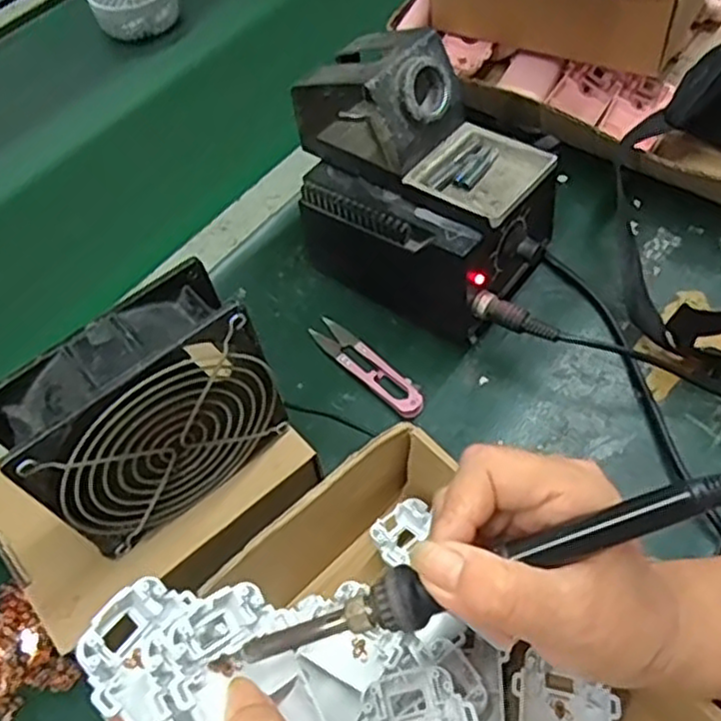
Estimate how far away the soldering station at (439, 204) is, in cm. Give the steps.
Edge pixels: (308, 75), (517, 289)
Physical size ≈ 20.0 cm
Apparent size = √((517 - 308)² + (289 - 75)²) = 299 px
Focal length ≈ 710 px
Depth = focal length × physical size / apparent size = 710 × 20.0 / 299 = 47.5 cm
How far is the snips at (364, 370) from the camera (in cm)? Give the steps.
Edge pixels: (309, 328), (416, 417)
Physical size ≈ 9.5 cm
Apparent size = √((416 - 309)² + (417 - 328)²) = 139 px
Depth = focal length × physical size / apparent size = 710 × 9.5 / 139 = 48.5 cm
